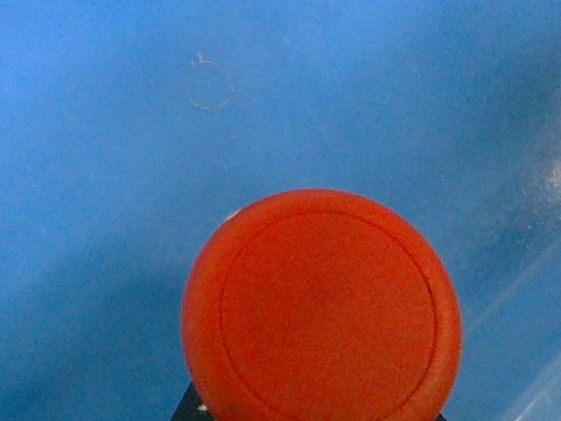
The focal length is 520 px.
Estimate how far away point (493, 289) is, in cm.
15.4
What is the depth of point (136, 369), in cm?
13.1
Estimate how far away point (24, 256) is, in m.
0.14
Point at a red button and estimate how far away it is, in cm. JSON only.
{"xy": [323, 319], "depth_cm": 7.0}
